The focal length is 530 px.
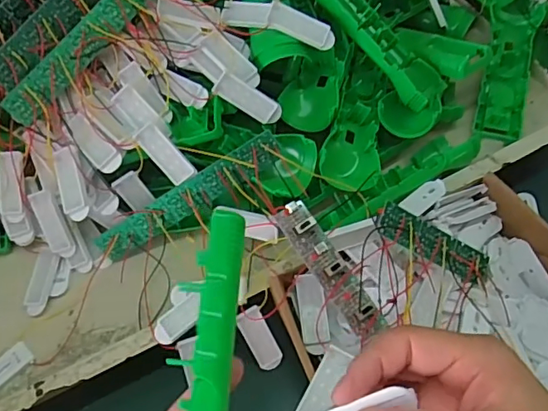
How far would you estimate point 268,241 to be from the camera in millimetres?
407

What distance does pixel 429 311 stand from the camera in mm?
371

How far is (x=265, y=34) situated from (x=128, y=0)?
107 millimetres

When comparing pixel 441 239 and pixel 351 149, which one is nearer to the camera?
pixel 441 239

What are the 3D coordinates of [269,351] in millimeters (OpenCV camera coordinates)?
(-3, 114, 412)

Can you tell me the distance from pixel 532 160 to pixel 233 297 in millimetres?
389

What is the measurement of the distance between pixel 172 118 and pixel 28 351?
209mm

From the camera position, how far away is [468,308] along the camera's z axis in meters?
0.374

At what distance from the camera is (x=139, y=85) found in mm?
406

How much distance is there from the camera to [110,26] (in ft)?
1.322

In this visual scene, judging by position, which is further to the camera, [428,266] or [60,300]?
[60,300]

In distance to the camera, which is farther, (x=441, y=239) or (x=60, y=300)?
(x=60, y=300)

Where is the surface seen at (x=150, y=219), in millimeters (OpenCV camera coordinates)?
(-98, 11, 421)

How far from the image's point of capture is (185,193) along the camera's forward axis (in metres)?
0.409

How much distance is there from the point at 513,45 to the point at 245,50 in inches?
9.69

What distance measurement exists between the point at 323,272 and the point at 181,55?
0.203m

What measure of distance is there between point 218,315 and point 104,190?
0.213 metres

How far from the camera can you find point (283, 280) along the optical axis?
0.390 meters

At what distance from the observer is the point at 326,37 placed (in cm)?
40.6

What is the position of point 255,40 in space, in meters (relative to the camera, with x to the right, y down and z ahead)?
(-0.015, -0.132, 0.422)

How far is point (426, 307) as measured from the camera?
37.1 cm
